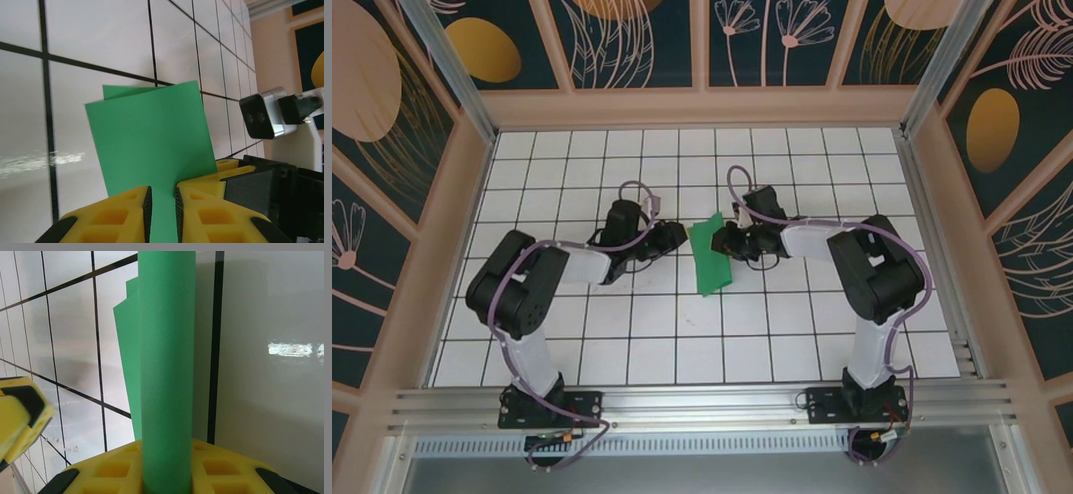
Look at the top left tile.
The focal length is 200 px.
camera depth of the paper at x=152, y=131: 15.3 cm
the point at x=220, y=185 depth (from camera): 13.5 cm
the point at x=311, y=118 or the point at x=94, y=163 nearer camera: The point at x=94, y=163
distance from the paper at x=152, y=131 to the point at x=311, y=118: 12.6 cm
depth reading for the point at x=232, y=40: 42.0 cm
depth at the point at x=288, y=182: 14.5 cm
